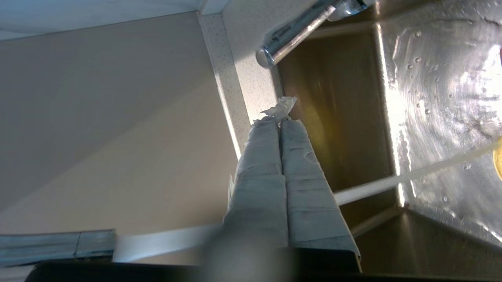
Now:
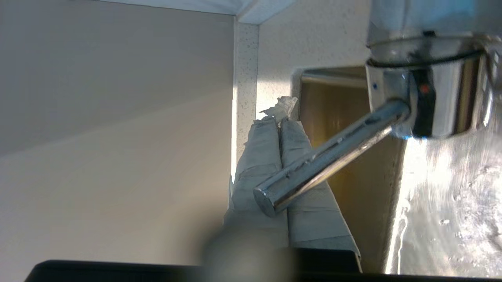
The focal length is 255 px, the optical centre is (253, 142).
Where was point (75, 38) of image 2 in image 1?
[61, 69]
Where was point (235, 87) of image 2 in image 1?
[216, 74]
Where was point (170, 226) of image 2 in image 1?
[195, 219]
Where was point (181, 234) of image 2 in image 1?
[207, 224]
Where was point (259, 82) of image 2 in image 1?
[236, 63]
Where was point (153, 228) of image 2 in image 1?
[180, 225]
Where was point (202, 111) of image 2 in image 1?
[193, 104]
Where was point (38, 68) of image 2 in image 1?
[35, 106]
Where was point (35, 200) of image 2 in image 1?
[67, 228]
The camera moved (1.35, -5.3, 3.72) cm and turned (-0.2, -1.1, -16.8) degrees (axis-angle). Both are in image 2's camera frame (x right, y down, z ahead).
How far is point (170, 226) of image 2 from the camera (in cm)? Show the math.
Match in image 1: (195, 219)
Lens distortion: small
Without the rotation = (195, 219) rotated by (0.2, 1.1, 16.8) degrees = (181, 198)
Disparity in y = 198 − 226 = -28 px
Pixels from centre = 198 − 142 = 56 px
Depth = (focal length × move down − pixels from centre × move ahead) / disparity = (255 × (-5.3) − 56 × 3.72) / (-28) = (-1351.5 − 208.32) / (-28) = -1559.82 / (-28) = 55.7 cm
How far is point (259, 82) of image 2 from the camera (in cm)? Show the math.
Match in image 1: (236, 63)
Lens distortion: small
Without the rotation = (236, 63) rotated by (0.2, 1.1, 16.8) degrees = (265, 61)
Disparity in y = 61 − 82 = -21 px
Pixels from centre = 61 − 142 = -81 px
Depth = (focal length × move down − pixels from centre × move ahead) / disparity = (255 × (-5.3) − (-81) × 3.72) / (-21) = (-1351.5 − (-301.32)) / (-21) = -1050.18 / (-21) = 50.0 cm
